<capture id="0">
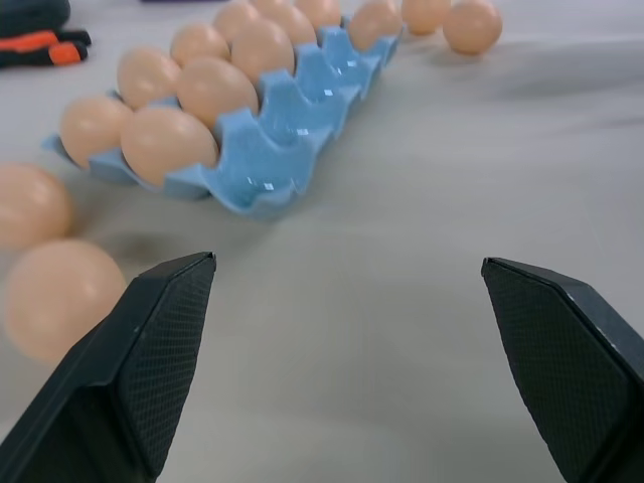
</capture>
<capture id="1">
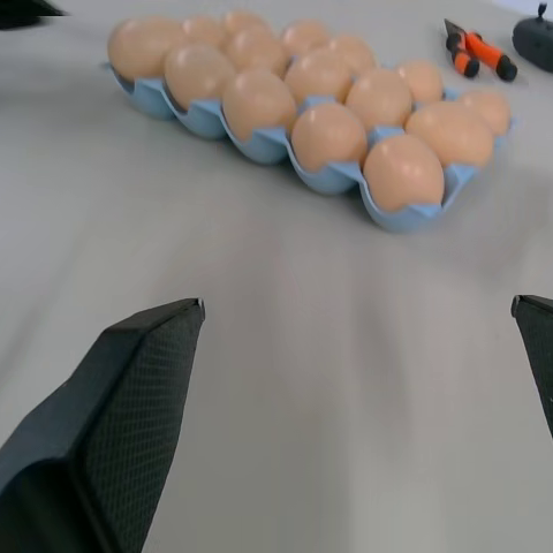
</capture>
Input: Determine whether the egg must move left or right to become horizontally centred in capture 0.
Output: right
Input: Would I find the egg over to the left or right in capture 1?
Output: right
